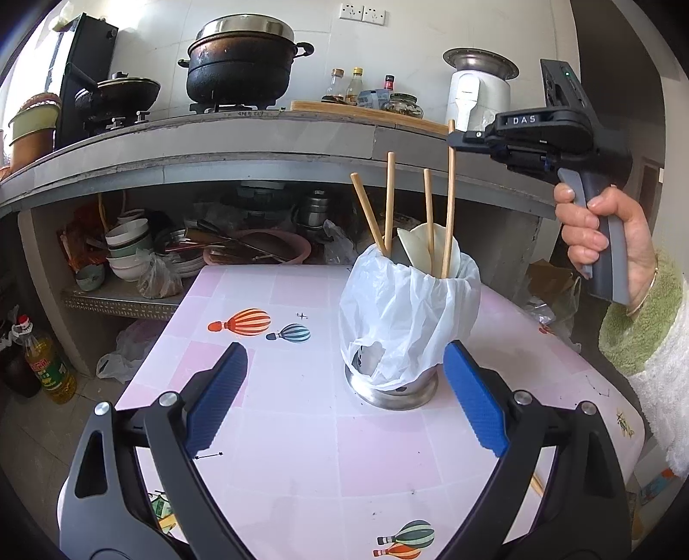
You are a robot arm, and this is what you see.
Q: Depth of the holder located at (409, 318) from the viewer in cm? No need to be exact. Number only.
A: 20
